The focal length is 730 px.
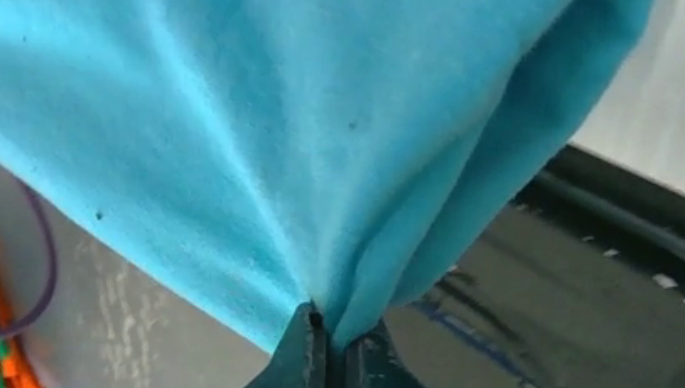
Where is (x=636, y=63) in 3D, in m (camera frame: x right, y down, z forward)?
(0.071, -0.032, 0.175)

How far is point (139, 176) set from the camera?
16.7cm

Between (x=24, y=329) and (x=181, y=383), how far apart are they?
1.111 feet

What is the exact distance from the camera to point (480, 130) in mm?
146

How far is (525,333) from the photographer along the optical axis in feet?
0.771

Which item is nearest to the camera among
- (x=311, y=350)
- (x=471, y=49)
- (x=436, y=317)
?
(x=311, y=350)

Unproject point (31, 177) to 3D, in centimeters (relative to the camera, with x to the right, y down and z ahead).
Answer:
(-7.8, -0.4, 18.2)

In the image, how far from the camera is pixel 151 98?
0.551ft

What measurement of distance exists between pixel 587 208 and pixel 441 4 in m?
0.087

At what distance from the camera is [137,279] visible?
0.457m

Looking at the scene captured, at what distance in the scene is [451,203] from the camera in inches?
5.94

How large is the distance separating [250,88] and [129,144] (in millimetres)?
35

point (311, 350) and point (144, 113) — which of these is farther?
point (144, 113)

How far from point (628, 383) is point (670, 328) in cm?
2.5

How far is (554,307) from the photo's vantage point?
223 millimetres

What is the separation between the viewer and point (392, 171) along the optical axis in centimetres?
13.5

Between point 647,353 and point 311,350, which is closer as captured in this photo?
point 311,350

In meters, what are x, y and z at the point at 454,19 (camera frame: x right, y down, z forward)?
(0.022, -0.034, 0.142)

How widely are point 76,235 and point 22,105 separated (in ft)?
1.116

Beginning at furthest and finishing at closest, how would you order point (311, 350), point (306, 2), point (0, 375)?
point (0, 375), point (306, 2), point (311, 350)

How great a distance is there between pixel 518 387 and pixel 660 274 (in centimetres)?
7.2

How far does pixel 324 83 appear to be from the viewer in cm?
15.0

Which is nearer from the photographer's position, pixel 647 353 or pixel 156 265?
pixel 156 265
